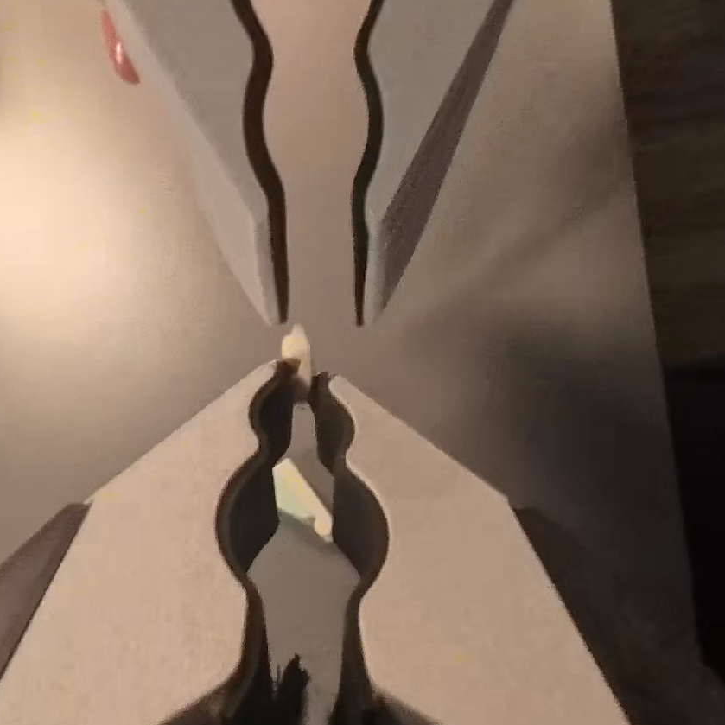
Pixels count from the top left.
Prompt: What is the distance between the spot at (442,296) and the spot at (528,146), measured point to point? Give it in cm.
Response: 5.3 cm.

Prompt: What's the camera's distance to the spot at (442,296)? Give it in cm.
Response: 19.5 cm.

Prompt: What's the as-the-crow-flies distance from the spot at (81,535) to the spot at (333,698)? Give it in cm.
Response: 9.0 cm.

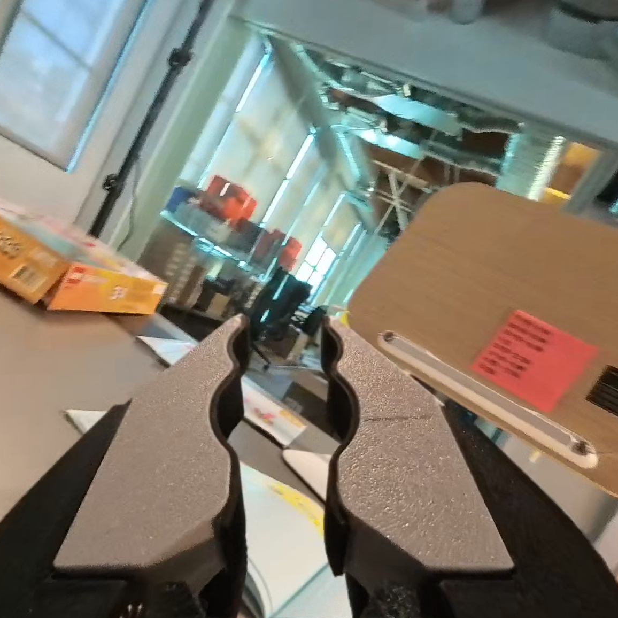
Prompt: What is the distance between the spot at (214,423) and the spot at (114,384), measured point to point? Give it in cm.
Response: 33.8 cm.

Prompt: What's the camera's distance to the spot at (114,384)? Give it in cm.
Response: 38.1 cm.

Prompt: What's the as-the-crow-flies distance from the spot at (67,465) to the spot at (69,283)? Give it in cm.
Response: 45.4 cm.

